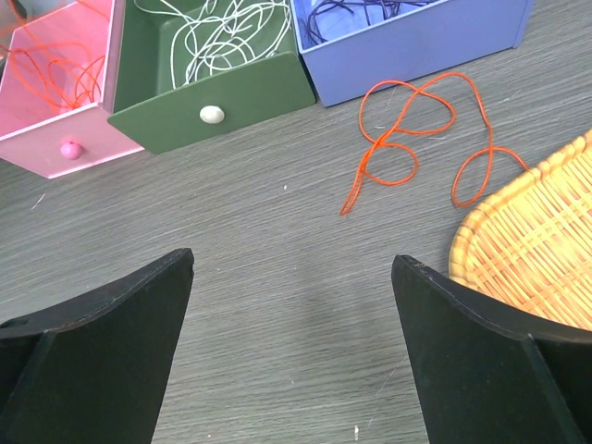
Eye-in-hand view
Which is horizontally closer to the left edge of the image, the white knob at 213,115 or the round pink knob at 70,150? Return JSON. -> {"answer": "the round pink knob"}
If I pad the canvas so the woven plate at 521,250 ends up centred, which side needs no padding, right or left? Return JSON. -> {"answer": "left"}
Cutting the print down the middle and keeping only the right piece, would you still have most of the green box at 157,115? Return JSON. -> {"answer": "no"}
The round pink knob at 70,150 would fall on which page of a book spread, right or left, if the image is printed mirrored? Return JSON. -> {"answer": "right"}
